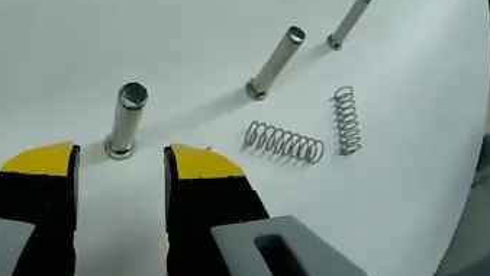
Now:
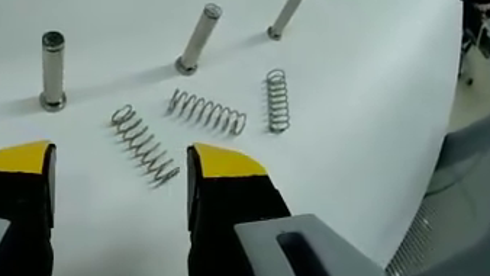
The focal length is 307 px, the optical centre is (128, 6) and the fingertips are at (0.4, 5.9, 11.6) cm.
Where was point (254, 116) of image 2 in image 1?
[327, 141]
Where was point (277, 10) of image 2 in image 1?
[338, 18]
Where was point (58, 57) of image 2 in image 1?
[137, 113]
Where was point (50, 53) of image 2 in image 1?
[127, 109]
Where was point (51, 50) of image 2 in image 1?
[131, 106]
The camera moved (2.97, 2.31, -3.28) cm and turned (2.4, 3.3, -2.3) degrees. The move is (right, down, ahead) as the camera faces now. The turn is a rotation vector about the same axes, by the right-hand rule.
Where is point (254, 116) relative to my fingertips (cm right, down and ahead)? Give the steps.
In image 1: (327, 141)
Lens distortion: too large to triangulate
Depth ≈ 19.8 cm
Right of the camera ≈ 9.1 cm
Down from the camera ≈ 7.9 cm
Offset = (right, down, depth) - fingertips = (9.1, 7.9, 19.8) - (0.4, 5.9, 11.6) = (8.7, 2.0, 8.2) cm
Would closing now pinch that exact spot? no
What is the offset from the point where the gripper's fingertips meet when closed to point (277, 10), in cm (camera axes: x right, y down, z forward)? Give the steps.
In image 1: (338, 18)
Lens distortion: too large to triangulate
Depth ≈ 30.5 cm
Right of the camera ≈ 16.2 cm
Down from the camera ≈ 0.4 cm
Offset = (right, down, depth) - fingertips = (16.2, 0.4, 30.5) - (0.4, 5.9, 11.6) = (15.8, -5.5, 18.9) cm
Would closing now pinch that exact spot? no
